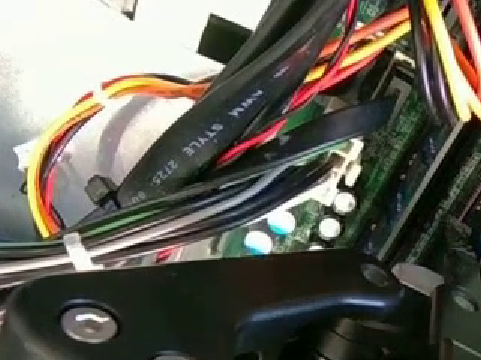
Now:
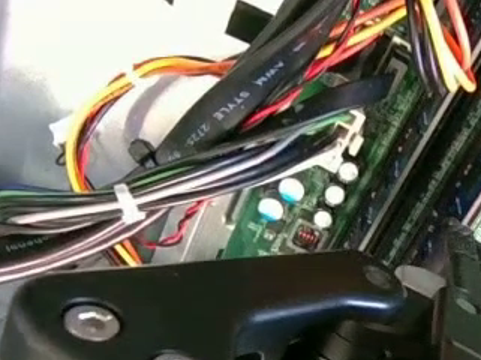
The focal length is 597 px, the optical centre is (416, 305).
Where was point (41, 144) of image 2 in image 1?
[6, 167]
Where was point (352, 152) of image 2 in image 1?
[349, 182]
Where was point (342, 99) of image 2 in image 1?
[335, 129]
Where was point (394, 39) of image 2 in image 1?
[397, 55]
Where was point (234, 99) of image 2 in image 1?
[205, 133]
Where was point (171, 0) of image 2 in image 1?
[132, 15]
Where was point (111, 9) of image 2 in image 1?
[81, 20]
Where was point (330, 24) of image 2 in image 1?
[319, 43]
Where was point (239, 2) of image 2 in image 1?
[212, 16]
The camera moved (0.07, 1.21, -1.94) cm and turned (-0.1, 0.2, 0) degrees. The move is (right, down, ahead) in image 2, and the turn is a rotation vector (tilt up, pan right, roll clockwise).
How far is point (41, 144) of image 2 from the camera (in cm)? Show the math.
In image 1: (6, 167)
Lens distortion: too large to triangulate
Estimated depth ≈ 20.1 cm
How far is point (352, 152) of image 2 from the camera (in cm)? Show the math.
In image 1: (349, 182)
Lens distortion: small
Corrected for the turn = (349, 182) rotated by (0.1, -0.2, 0) degrees = (347, 181)
Shift in y = 181 - 152 = 29 px
Pixels from centre = 181 - 305 = -124 px
Depth = (focal length * move down - pixels from centre * move ahead) / shift = (597 * 1.21 - (-124) * (-1.94)) / 29 = (722.37 - 240.56) / 29 = 481.81 / 29 = 16.6 cm
